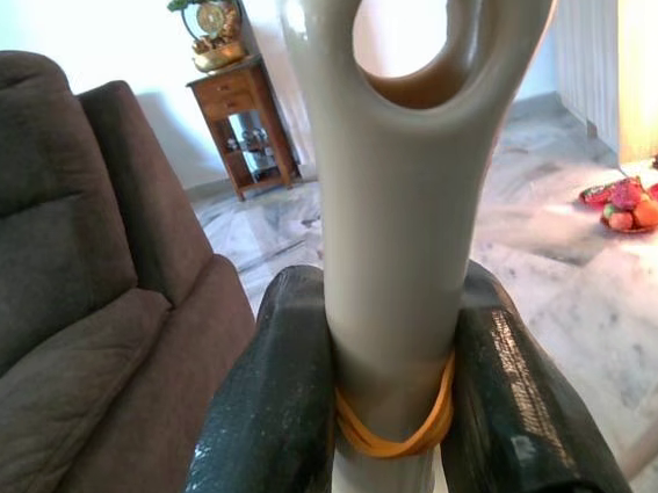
I want to know how far the point at (476, 314) is from the camera.
Options: 7.3 centimetres | 3.5 centimetres
7.3 centimetres
Can you tell how far the point at (496, 353) is from the camera?
Options: 3.3 centimetres | 12.0 centimetres | 22.9 centimetres | 6.3 centimetres
6.3 centimetres
What distance is the point at (368, 415) from the camera at?
Options: 7.1 centimetres | 4.0 centimetres
7.1 centimetres
